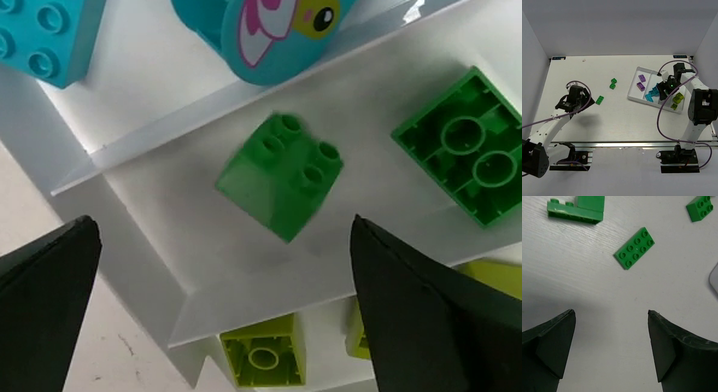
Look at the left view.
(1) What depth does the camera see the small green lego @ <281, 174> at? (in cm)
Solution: about 15 centimetres
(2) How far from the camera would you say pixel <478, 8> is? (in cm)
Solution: about 15 centimetres
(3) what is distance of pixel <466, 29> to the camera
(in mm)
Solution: about 152 millimetres
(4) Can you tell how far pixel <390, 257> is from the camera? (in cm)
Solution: about 11 centimetres
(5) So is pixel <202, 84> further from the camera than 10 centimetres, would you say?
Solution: yes
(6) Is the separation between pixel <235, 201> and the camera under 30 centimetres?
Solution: yes
